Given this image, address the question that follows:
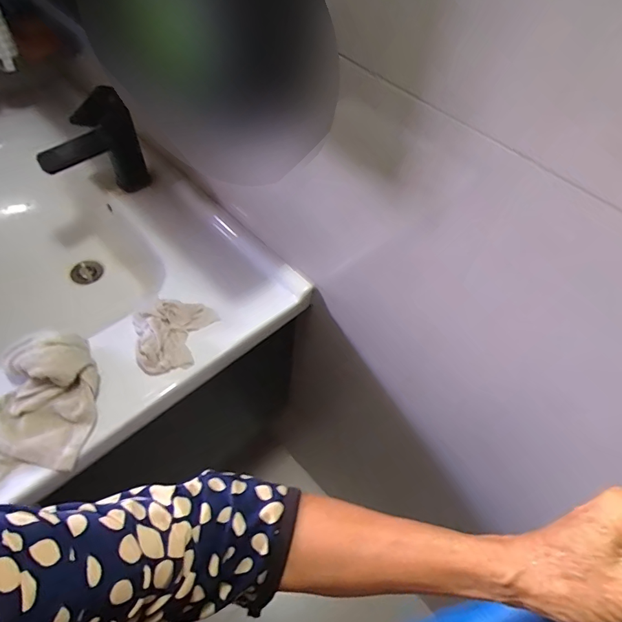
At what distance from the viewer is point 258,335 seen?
64.6cm

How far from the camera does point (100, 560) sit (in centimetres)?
23.1

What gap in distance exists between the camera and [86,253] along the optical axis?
2.940ft

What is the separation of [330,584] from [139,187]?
743 millimetres

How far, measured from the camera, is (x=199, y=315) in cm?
63.9

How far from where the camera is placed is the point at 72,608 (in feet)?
0.706

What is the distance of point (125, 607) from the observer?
0.237 meters

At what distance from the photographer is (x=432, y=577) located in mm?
258

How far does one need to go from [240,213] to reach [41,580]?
70.8 cm

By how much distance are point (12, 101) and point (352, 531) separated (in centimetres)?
108.2

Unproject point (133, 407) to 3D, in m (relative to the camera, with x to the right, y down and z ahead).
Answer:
(-0.225, 0.122, 0.556)

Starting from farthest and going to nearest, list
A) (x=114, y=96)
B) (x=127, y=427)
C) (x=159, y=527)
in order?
(x=114, y=96) → (x=127, y=427) → (x=159, y=527)

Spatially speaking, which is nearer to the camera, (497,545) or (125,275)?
(497,545)

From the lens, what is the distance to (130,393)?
57.2 cm

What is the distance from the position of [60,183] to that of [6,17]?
0.897 feet

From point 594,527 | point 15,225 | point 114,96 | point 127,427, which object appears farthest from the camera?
point 15,225

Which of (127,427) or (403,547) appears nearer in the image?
(403,547)

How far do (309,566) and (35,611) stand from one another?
0.482 feet

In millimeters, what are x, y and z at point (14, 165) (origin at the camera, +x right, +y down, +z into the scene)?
(-559, -275, 825)

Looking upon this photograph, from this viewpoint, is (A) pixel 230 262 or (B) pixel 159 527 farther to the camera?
(A) pixel 230 262

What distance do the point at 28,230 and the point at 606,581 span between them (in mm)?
1014

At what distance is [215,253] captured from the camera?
89.1 centimetres

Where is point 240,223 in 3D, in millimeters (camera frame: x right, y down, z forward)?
(-137, -170, 848)
